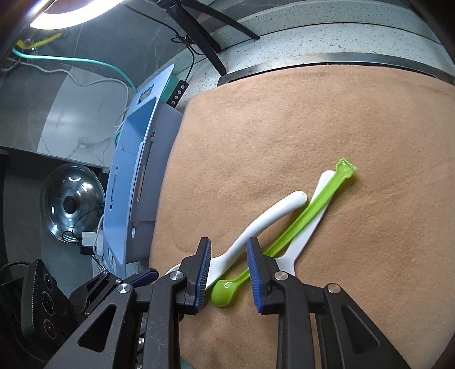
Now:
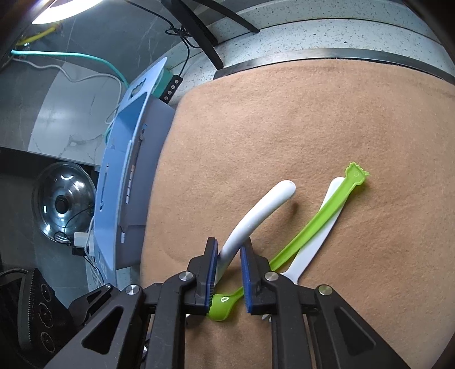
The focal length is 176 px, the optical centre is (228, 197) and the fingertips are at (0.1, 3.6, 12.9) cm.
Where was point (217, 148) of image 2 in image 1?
[221, 149]
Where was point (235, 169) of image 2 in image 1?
[238, 166]
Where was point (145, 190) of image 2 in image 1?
[155, 188]
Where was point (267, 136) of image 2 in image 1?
[266, 137]
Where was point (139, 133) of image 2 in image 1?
[149, 136]
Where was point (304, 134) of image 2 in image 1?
[298, 134]
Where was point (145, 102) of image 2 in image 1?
[154, 107]
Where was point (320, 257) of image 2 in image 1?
[314, 242]
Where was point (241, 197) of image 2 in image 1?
[244, 191]
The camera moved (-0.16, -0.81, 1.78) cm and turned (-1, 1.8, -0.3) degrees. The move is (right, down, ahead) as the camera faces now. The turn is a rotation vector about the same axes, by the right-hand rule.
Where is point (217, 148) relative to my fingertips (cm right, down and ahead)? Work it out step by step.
Same point in image 1: (221, 149)
Lens distortion: small
With the camera's turn undone = (221, 149) rotated by (1, -1.8, 0.3) degrees = (216, 146)
Parallax in y = 146 - 148 = -2 px, too small to triangulate
Depth ≈ 15.9 cm
Right of the camera = (x - centre x) * depth / focal length = (217 - 228) * 15.9 / 176 = -1.0 cm
Down from the camera = (y - centre y) * depth / focal length = (148 - 197) * 15.9 / 176 = -4.4 cm
Offset = (right, down, depth) - fingertips = (-1.0, -4.4, 15.9) - (0.1, 3.6, 12.9) = (-1.1, -8.0, 3.0) cm
Between the fingers? no
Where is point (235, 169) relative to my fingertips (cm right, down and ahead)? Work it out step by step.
Same point in image 1: (238, 166)
Lens distortion: small
With the camera's turn undone = (238, 166) rotated by (1, -1.8, 0.3) degrees = (233, 163)
Parallax in y = 163 - 169 = -6 px, too small to triangulate
Depth ≈ 14.5 cm
Right of the camera = (x - centre x) * depth / focal length = (235 - 228) * 14.5 / 176 = 0.6 cm
Down from the camera = (y - centre y) * depth / focal length = (169 - 197) * 14.5 / 176 = -2.3 cm
Offset = (right, down, depth) - fingertips = (0.6, -2.3, 14.5) - (0.1, 3.6, 12.9) = (0.5, -5.9, 1.6) cm
Between the fingers? no
